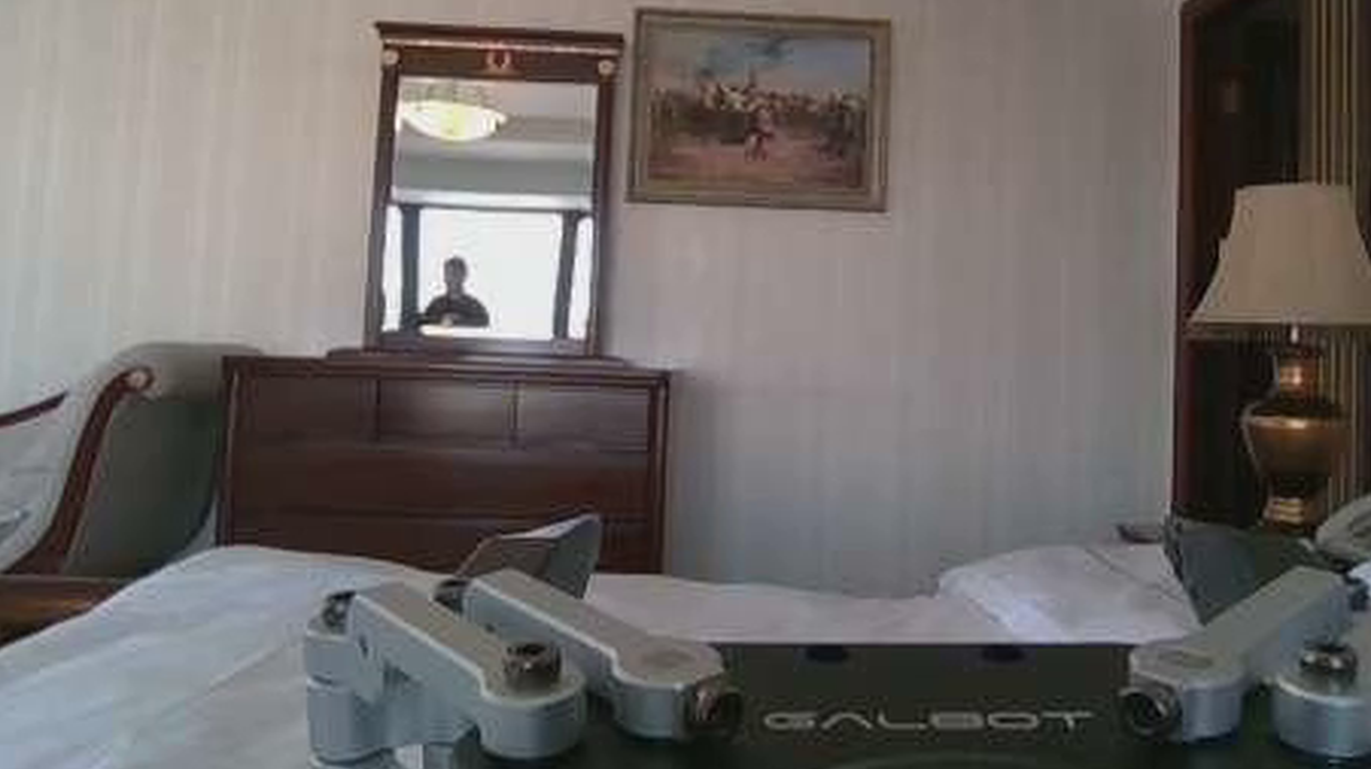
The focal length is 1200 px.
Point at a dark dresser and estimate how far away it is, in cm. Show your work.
Pixel: (366, 454)
Edge pixels: (227, 455), (665, 470)
Apparent size = √((665 - 227)² + (470 - 455)²) = 438 px
Actual size ≈ 112.3 cm
Distance = focal length · actual size / apparent size = 1200 · 112.3 / 438 = 307.7 cm
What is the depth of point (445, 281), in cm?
356.8
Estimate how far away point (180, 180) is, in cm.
356.2
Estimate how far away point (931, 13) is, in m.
3.779
